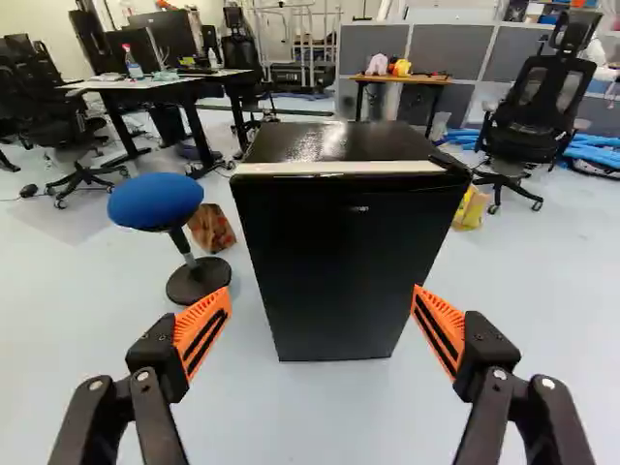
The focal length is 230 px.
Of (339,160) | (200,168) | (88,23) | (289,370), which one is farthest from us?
(88,23)

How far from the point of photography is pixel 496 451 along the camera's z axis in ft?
0.252

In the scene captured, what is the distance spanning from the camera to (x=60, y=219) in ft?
5.775

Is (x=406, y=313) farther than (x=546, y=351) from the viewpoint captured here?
No

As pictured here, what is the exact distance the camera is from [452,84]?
2623mm

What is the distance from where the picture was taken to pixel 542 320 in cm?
105.5

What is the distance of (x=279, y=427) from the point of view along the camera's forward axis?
770 millimetres

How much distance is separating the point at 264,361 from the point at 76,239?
5.425 ft

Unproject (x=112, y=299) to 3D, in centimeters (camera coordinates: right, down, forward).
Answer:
(-105.1, 29.5, 116.1)

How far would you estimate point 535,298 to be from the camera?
3.764ft

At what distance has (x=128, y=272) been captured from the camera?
1301 millimetres

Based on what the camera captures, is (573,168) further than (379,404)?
Yes

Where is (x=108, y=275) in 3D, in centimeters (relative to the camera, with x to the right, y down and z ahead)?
(-119.3, 19.0, 128.7)

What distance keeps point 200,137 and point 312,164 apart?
1.993 metres

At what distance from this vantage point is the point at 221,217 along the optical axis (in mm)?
1291

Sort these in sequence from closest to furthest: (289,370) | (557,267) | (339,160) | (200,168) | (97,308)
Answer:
(339,160), (289,370), (97,308), (557,267), (200,168)

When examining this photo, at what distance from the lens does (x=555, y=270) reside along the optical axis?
1290mm

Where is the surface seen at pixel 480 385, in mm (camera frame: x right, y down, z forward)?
(72, 63, 101)

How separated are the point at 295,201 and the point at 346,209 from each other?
102 mm

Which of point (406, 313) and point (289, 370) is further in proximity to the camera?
point (289, 370)

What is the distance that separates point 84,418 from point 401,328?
2.731 feet

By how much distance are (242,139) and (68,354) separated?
222.5cm

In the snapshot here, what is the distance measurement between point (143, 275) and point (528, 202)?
2774 millimetres
